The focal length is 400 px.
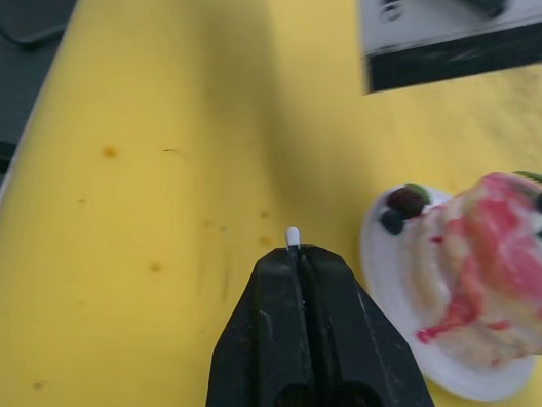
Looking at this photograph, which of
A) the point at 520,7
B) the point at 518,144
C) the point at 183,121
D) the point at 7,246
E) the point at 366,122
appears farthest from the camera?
the point at 518,144

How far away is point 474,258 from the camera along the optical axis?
17.6 centimetres

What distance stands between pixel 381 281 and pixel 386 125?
13.5 cm

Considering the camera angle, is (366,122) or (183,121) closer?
(183,121)

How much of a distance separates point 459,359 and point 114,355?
158mm

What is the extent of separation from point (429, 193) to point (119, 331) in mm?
189

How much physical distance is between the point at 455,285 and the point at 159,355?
0.131 meters

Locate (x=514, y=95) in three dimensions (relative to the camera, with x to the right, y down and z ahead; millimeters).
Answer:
(263, -117, 440)

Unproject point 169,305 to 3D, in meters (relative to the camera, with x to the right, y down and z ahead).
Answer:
(-0.040, 0.041, 0.158)

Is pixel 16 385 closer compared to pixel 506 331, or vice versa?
pixel 16 385

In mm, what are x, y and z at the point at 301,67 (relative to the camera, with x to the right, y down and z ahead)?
(21, -94, 282)

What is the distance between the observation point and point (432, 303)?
0.191 metres

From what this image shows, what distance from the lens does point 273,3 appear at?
0.307 m

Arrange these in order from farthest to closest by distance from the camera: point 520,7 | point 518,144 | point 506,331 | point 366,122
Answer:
point 518,144 > point 366,122 > point 506,331 > point 520,7

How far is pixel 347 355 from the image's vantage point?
2.40 inches

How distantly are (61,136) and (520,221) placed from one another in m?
0.202

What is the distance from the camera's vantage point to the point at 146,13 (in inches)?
9.38

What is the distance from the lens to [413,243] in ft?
0.681

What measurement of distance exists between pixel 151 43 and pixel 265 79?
2.80 inches

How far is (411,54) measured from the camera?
5.10 inches

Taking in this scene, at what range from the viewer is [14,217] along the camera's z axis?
150 millimetres

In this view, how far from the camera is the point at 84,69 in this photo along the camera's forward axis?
19.9 cm

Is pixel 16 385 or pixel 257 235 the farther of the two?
pixel 257 235
